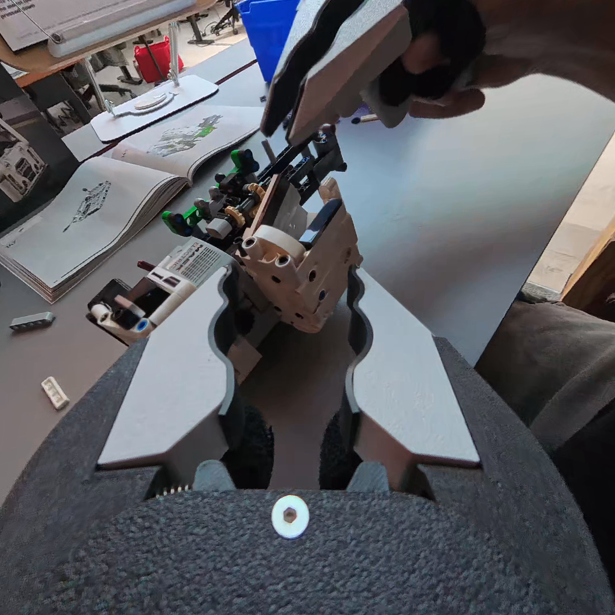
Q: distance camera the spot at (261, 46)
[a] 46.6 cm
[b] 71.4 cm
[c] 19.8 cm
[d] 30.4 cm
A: [a]
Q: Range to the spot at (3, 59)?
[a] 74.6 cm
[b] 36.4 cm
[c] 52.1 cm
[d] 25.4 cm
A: [b]
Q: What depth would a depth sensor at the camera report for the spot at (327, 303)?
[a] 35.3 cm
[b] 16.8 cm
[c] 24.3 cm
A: [b]
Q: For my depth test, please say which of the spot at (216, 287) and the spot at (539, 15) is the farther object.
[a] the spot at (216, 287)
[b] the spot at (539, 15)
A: [b]
